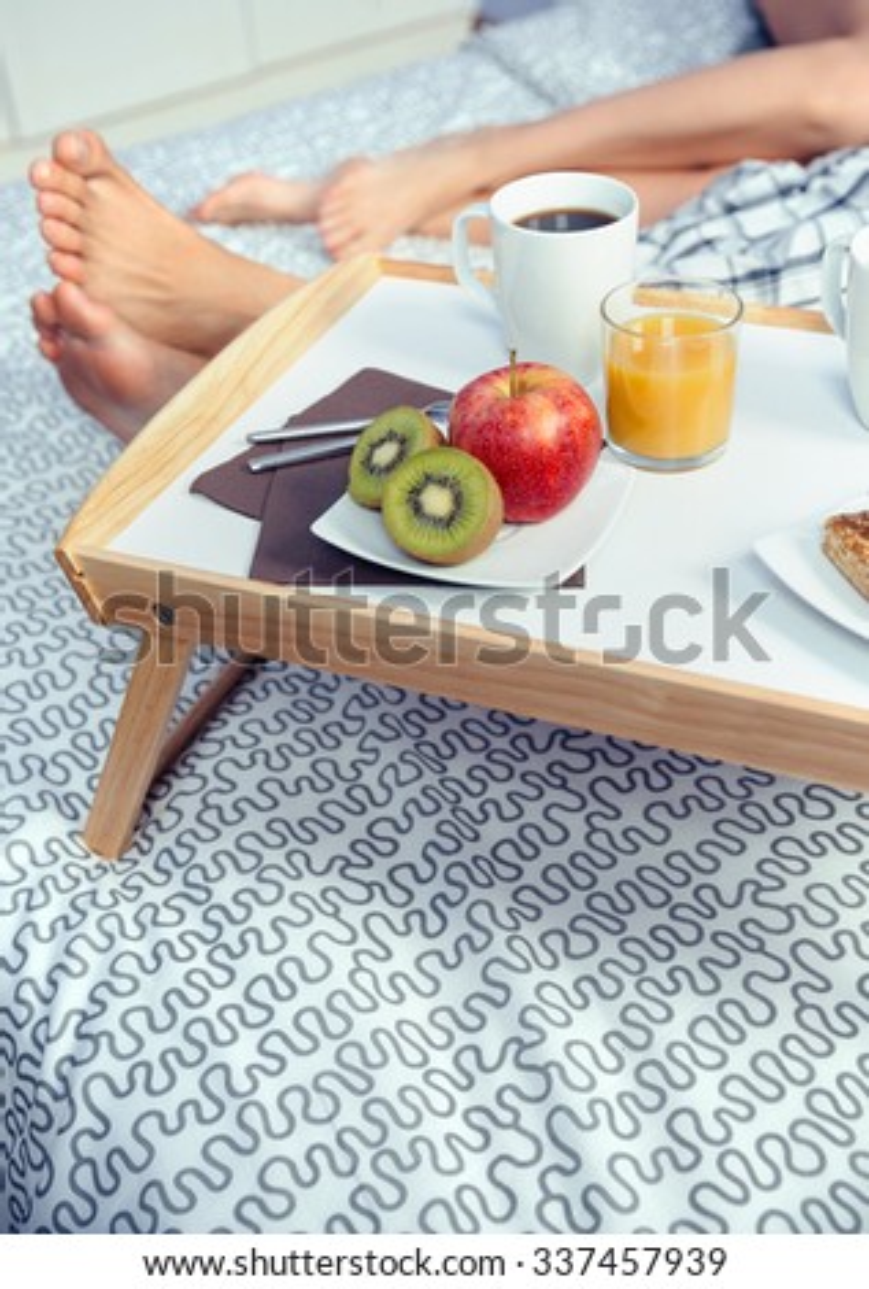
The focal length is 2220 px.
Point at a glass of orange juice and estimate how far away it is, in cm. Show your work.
Location: (670, 371)
Edge pixels: (664, 467), (675, 278)
Span in pixels = √((675 − 664)² + (467 − 278)²) = 189 px
Physical span ≈ 9.7 cm
Distance from the camera = focal length × physical span / span in pixels = 2220 × 9.7 / 189 = 113.9 cm
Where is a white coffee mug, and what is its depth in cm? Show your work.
Location: (552, 261)
Edge pixels: (544, 360), (560, 171)
Span in pixels = √((560 − 544)² + (360 − 171)²) = 190 px
Physical span ≈ 10.4 cm
Distance from the camera = focal length × physical span / span in pixels = 2220 × 10.4 / 190 = 121.5 cm
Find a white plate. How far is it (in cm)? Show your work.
Location: (508, 547)
Edge pixels: (316, 536), (615, 522)
Span in pixels = √((615 − 316)² + (536 − 522)²) = 299 px
Physical span ≈ 14.7 cm
Distance from the camera = focal length × physical span / span in pixels = 2220 × 14.7 / 299 = 109.1 cm
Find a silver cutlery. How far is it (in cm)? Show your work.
Location: (341, 426)
Edge pixels: (248, 440), (448, 410)
Span in pixels = √((448 − 248)² + (440 − 410)²) = 202 px
Physical span ≈ 11.0 cm
Distance from the camera = focal length × physical span / span in pixels = 2220 × 11.0 / 202 = 120.9 cm
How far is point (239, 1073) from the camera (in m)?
1.064
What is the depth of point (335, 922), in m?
1.122
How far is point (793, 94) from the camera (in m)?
1.584
